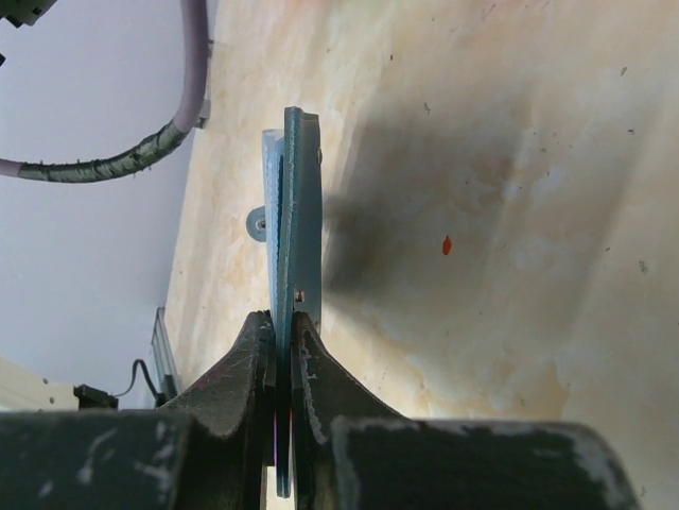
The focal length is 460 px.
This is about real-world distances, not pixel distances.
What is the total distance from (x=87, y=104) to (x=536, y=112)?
0.71 metres

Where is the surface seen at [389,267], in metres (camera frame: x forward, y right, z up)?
(0.215, 0.023, -0.006)

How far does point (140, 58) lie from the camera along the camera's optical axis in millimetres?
683

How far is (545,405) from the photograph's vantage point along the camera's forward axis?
0.14m

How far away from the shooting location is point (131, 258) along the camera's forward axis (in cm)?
77.1

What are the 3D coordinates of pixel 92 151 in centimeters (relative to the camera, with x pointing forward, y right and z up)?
(69.3, -39.2, 16.5)

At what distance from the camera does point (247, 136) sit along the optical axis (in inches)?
17.50

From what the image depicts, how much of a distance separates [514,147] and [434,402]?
0.10 meters

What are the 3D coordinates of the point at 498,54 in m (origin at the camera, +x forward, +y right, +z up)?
(0.173, 0.057, 0.073)

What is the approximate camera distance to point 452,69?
194 mm

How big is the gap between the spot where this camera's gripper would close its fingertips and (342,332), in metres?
0.10

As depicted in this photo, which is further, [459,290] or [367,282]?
[367,282]

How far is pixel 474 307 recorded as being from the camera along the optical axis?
0.17 metres

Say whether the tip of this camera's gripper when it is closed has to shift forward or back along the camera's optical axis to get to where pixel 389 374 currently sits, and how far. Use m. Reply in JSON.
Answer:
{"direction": "forward", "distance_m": 0.058}

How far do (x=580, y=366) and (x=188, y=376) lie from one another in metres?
0.51

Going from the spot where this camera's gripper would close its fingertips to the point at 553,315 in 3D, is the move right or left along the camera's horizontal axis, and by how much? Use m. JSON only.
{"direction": "right", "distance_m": 0.081}

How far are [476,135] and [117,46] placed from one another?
0.68 meters

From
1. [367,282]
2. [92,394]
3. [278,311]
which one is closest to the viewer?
[278,311]

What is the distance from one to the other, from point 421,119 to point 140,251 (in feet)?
2.25

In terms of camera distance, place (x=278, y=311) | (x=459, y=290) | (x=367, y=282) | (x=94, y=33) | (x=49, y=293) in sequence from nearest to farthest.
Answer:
1. (x=278, y=311)
2. (x=459, y=290)
3. (x=367, y=282)
4. (x=94, y=33)
5. (x=49, y=293)

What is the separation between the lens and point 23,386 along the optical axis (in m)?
0.42

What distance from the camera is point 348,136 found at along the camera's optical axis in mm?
265

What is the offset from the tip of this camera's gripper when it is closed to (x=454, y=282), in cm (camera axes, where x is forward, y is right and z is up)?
(3.1, 6.1, 1.1)

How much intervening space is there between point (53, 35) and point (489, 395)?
0.76 m

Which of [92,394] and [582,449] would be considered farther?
[92,394]

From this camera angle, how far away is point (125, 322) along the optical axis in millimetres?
801

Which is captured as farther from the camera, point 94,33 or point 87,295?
point 87,295
